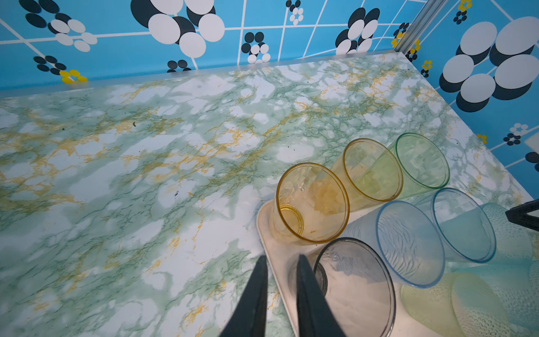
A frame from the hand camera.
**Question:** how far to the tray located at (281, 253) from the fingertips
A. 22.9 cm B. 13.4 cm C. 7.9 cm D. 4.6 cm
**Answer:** A

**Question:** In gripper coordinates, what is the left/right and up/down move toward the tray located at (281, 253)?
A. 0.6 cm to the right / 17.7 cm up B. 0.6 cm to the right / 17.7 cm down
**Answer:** B

